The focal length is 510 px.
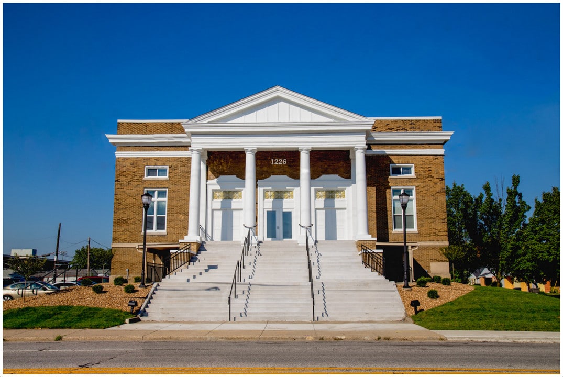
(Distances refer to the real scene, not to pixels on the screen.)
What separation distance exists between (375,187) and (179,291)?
13.4 m

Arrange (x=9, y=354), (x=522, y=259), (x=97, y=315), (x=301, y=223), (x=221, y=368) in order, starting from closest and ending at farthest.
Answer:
(x=221, y=368)
(x=9, y=354)
(x=97, y=315)
(x=301, y=223)
(x=522, y=259)

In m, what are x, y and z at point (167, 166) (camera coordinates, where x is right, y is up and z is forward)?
(-6.53, 1.27, 29.06)

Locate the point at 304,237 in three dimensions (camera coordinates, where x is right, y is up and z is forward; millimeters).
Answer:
(1168, -2508, 25766)

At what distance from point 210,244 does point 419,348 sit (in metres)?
16.1

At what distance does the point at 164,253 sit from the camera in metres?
29.1

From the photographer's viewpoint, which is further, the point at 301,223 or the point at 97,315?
the point at 301,223

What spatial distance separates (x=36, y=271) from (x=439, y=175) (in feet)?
75.0

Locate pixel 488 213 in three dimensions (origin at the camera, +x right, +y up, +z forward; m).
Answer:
(15.36, -1.84, 37.66)

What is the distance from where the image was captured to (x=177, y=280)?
2116cm

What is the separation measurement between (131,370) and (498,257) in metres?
32.0

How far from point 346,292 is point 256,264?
5.03 metres

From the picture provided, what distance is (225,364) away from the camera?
938 centimetres

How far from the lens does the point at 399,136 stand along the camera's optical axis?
1130 inches

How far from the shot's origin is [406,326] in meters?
15.7

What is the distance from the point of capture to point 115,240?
93.3ft

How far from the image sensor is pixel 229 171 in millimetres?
29188

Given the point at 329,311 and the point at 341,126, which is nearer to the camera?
the point at 329,311

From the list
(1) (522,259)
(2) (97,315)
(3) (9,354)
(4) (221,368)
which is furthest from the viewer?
(1) (522,259)

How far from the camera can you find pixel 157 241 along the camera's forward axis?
28.4 m

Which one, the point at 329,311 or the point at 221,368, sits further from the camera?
the point at 329,311

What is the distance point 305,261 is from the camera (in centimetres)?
2333

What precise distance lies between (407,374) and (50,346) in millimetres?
8619
